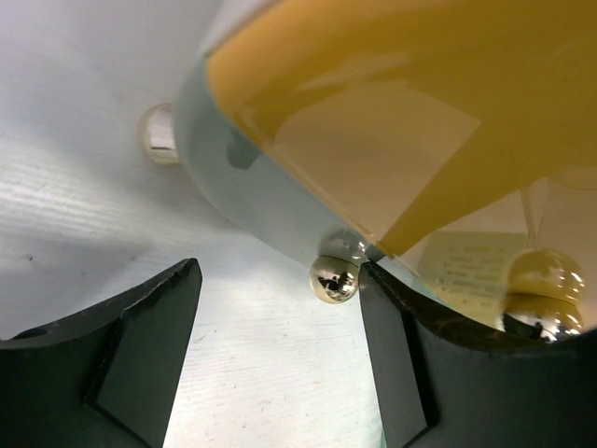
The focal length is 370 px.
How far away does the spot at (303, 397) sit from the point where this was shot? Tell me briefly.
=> About 24.7 centimeters from the camera.
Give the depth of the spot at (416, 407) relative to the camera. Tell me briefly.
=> 8.2 centimeters, roughly.
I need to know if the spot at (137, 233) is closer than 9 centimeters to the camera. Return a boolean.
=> false
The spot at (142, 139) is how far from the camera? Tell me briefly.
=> Roughly 15.4 centimeters from the viewpoint.
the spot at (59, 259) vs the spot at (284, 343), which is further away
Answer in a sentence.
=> The farther one is the spot at (284, 343).
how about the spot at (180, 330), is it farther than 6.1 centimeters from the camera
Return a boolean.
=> true
